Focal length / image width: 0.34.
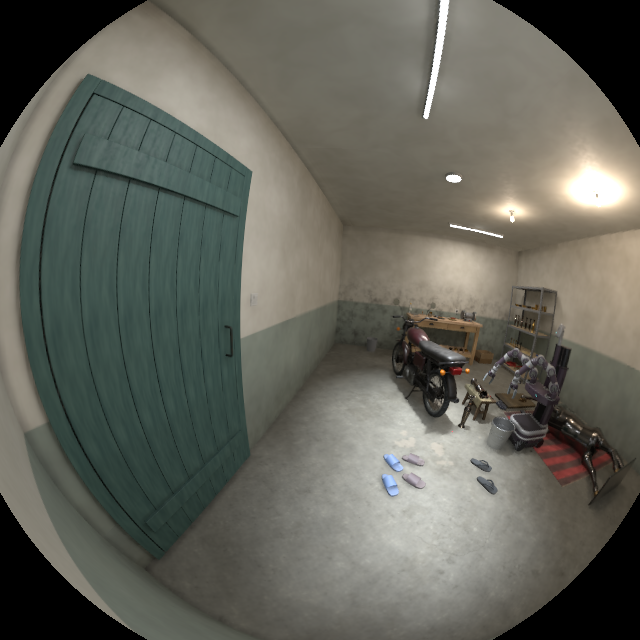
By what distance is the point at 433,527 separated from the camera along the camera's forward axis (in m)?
0.807

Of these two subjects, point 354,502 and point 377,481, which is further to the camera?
point 377,481

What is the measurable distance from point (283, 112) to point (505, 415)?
155.35 inches

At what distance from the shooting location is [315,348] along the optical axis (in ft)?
11.012

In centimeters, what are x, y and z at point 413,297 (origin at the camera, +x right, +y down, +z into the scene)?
(203.3, -48.9, 445.2)

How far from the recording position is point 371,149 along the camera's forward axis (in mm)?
1559

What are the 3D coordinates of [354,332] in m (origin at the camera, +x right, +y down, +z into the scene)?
(0.780, 0.283, 4.908)

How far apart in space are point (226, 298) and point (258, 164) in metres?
0.968

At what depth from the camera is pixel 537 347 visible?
2.804 m

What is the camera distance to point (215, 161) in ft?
2.659

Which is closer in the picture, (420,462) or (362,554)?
(362,554)

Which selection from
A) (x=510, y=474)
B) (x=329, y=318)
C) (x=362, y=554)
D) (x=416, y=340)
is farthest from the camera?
(x=329, y=318)

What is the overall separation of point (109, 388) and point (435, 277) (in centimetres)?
510.7

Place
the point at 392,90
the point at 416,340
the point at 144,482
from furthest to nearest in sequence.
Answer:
the point at 416,340
the point at 392,90
the point at 144,482

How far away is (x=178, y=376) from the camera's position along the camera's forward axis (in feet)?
2.706

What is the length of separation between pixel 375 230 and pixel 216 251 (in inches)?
164.32

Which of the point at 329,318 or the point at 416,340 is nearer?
the point at 416,340

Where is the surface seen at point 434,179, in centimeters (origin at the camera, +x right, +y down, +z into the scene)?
(128.7, -157.9, 187.2)

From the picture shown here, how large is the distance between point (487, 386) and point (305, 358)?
3043mm

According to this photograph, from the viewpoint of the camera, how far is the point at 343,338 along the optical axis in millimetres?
4995

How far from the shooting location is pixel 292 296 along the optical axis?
2200 millimetres

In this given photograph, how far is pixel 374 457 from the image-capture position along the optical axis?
157.1cm

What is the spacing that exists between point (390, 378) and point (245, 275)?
2.736 m
